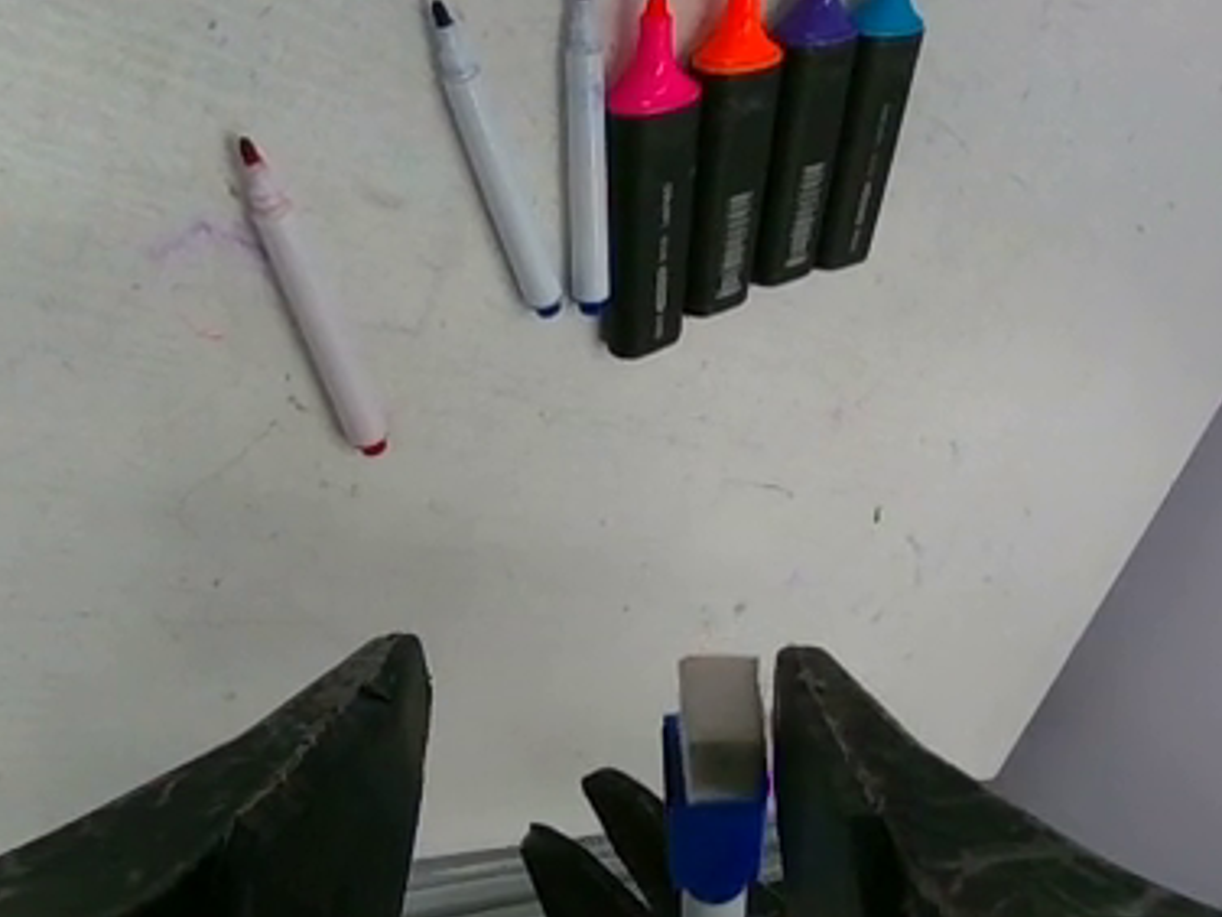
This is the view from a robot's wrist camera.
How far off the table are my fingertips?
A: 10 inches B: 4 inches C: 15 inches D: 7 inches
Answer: D: 7 inches
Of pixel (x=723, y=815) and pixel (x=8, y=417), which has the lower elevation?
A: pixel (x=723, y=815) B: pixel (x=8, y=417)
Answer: B: pixel (x=8, y=417)
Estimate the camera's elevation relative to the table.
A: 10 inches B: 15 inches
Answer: A: 10 inches
